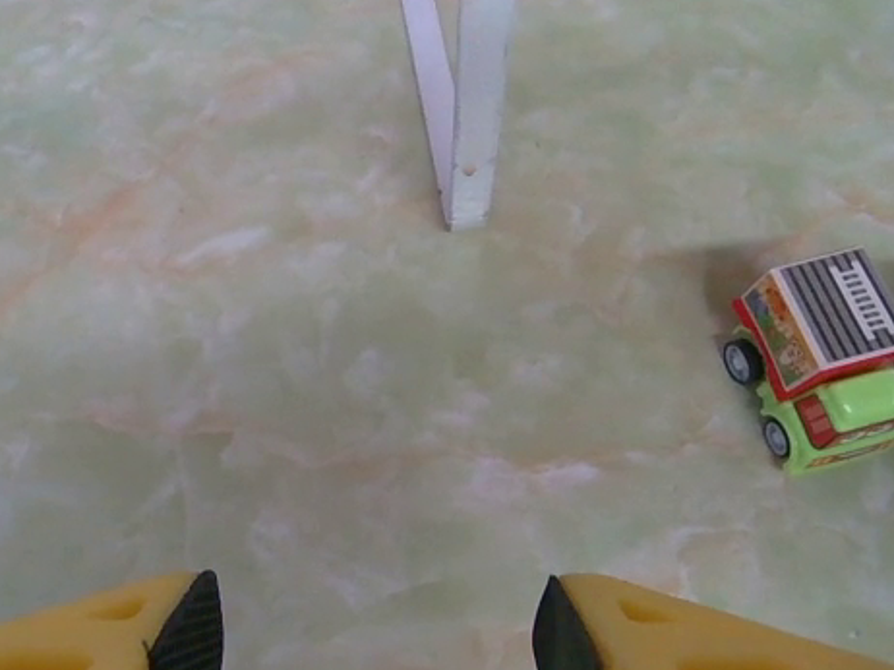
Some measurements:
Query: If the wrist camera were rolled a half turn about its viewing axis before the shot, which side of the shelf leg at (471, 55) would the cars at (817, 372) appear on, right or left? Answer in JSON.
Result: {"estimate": "left"}
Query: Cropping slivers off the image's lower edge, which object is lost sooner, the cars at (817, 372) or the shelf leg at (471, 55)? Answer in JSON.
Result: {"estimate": "the cars"}
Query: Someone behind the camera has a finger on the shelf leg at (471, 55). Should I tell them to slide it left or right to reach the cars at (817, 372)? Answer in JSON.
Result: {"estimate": "right"}
